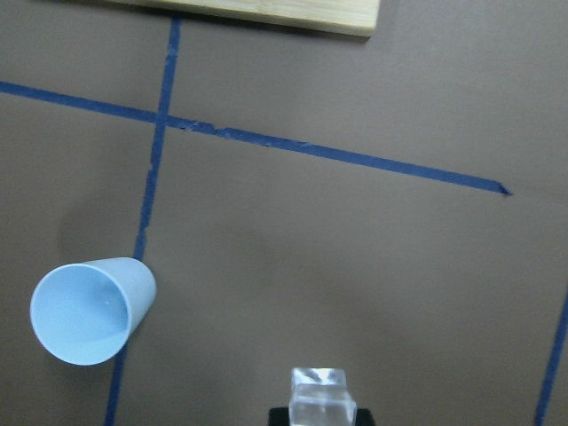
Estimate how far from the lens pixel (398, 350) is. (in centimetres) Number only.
37.9
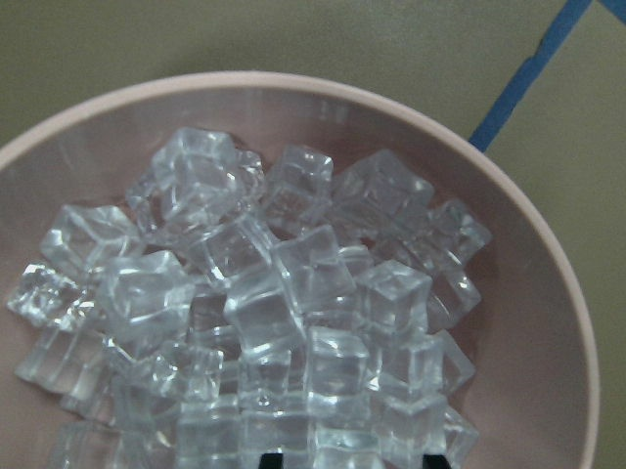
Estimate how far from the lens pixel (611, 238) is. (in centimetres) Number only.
23.1
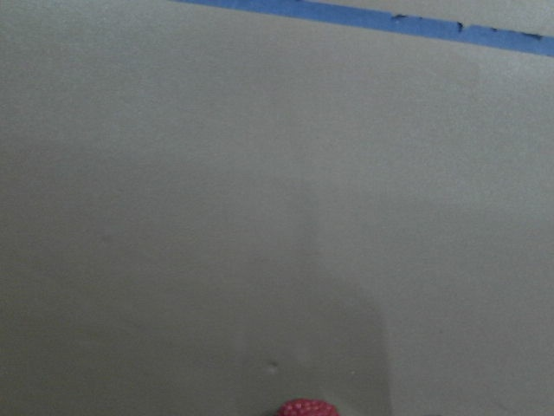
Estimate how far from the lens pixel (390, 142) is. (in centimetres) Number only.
18.1
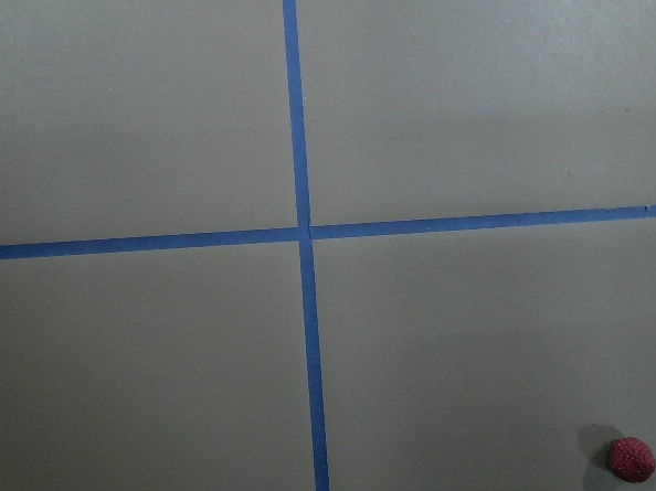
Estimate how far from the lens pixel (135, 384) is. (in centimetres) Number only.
35.8
